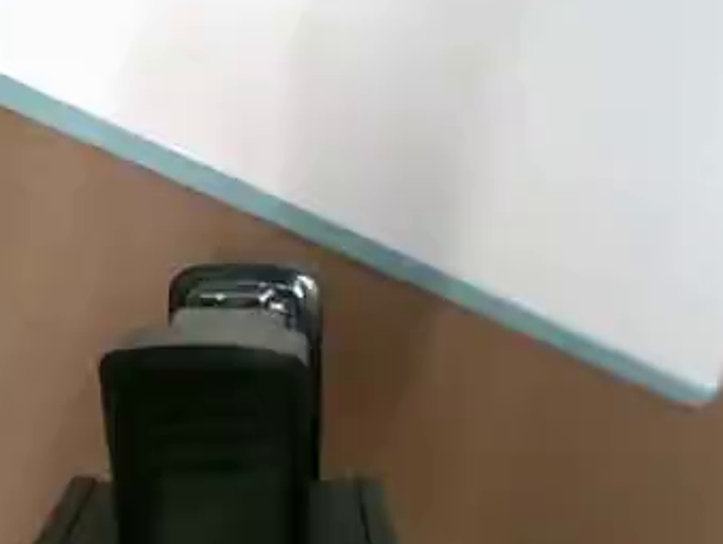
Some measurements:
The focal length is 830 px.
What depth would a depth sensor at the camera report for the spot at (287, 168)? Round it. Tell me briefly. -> Looks like 29 centimeters.
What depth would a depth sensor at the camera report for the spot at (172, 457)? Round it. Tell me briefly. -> Looks like 12 centimeters.
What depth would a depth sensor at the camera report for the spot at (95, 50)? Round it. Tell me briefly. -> Looks like 27 centimeters.
